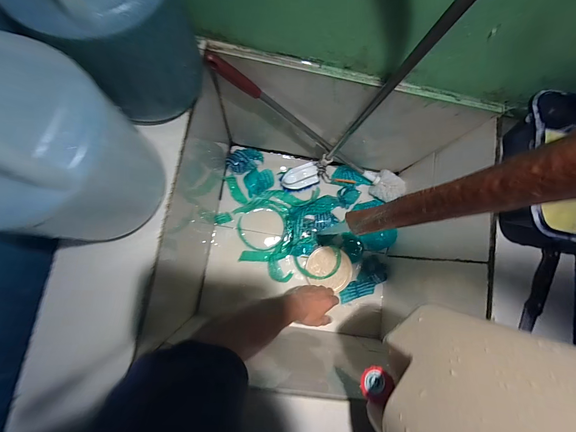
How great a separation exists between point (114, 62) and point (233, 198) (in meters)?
0.51

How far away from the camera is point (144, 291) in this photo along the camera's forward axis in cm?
36.0

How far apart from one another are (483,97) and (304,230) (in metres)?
0.48

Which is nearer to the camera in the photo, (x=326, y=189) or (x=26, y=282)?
(x=26, y=282)

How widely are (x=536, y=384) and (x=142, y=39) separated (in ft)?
1.35

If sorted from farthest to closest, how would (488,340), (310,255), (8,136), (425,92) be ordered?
(310,255) → (425,92) → (488,340) → (8,136)

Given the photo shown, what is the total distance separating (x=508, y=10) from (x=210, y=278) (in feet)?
2.38

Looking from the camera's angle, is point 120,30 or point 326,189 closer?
point 120,30

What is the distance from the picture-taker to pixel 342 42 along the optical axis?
0.39 meters

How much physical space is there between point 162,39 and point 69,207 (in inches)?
7.23

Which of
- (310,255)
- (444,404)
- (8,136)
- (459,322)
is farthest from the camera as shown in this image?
(310,255)

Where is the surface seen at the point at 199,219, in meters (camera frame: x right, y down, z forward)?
(-0.235, 0.010, 0.735)

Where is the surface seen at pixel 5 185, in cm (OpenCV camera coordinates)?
(-18.4, -2.0, 18.0)

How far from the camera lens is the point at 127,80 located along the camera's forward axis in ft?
0.96

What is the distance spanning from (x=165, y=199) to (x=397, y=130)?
631 millimetres

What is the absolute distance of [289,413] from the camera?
36.0 cm

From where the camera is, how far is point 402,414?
24.2 cm

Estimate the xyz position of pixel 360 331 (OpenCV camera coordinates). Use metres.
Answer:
(0.192, 0.305, 0.731)

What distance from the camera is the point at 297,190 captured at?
0.76m

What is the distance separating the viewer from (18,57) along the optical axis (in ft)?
0.59

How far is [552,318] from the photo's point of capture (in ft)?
1.34

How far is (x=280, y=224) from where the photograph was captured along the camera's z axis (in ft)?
2.54
